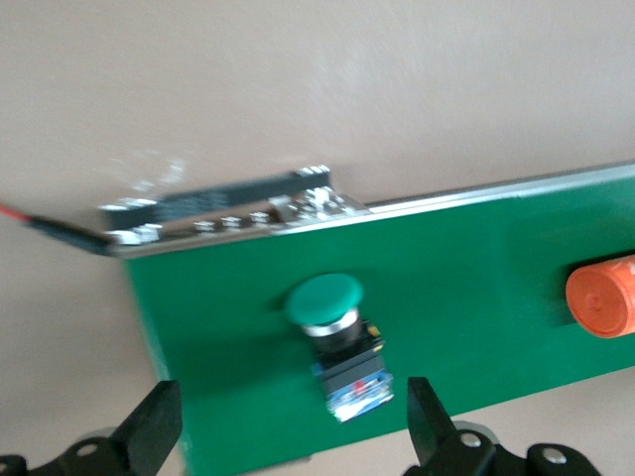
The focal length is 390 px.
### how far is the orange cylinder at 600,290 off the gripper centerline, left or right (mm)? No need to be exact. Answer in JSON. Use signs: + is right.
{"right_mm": 183}

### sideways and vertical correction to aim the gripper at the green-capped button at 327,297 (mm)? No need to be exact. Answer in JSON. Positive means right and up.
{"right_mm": 14, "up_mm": 28}

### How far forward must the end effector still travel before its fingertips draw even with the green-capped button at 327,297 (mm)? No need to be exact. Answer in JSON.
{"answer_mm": 50}

